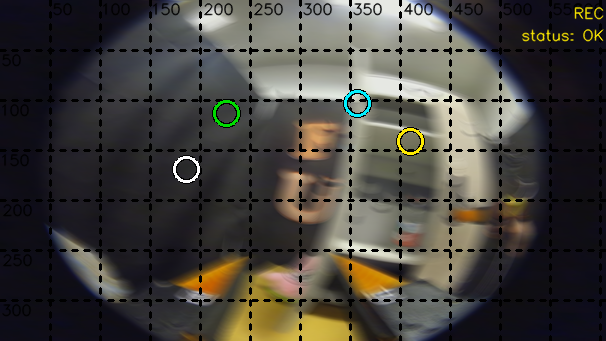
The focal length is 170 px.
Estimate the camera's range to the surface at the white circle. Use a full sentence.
The z-distance from the camera to the surface at the white circle is 59.3 cm.

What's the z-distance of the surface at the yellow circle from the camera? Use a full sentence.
Relative to the camera, the surface at the yellow circle sits at a depth of 52.8 cm.

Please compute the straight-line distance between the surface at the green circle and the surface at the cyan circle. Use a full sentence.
The 3D distance between the surface at the green circle and the surface at the cyan circle comes to 76.8 cm.

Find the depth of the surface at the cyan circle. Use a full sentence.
From the viewpoint of this photo, the surface at the cyan circle is 25.5 cm away.

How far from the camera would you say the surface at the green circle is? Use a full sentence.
The distance between the lens and the surface at the green circle is 78.7 cm.

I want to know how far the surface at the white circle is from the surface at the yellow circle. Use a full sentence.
Between the surface at the white circle and the surface at the yellow circle, the distance is 92.7 cm.

